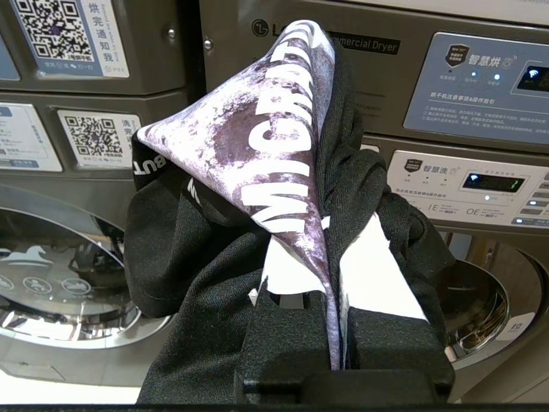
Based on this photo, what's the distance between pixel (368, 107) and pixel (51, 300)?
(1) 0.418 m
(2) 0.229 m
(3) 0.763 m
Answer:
3
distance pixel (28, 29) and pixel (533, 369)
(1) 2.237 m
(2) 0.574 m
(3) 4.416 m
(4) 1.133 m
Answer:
4
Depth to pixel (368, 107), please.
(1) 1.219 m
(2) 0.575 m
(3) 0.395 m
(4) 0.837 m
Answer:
3
